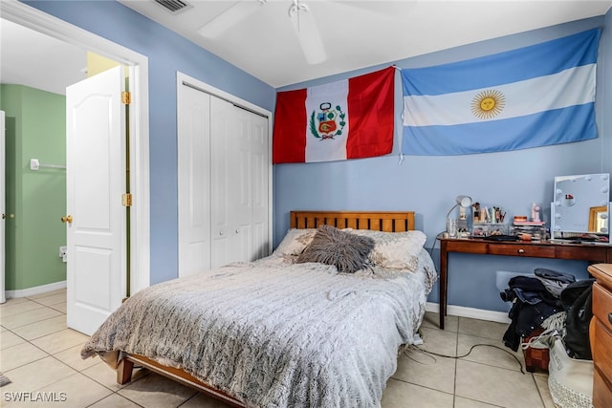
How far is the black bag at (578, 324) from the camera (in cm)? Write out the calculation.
Edge pixels: (578, 280), (576, 359)
Real size ≈ 38.0 cm
Apparent size = √((578 - 576)² + (359 - 280)²) = 79 px
Focal length ≈ 310 px
Distance = focal length × real size / apparent size = 310 × 38.0 / 79 = 149.1 cm
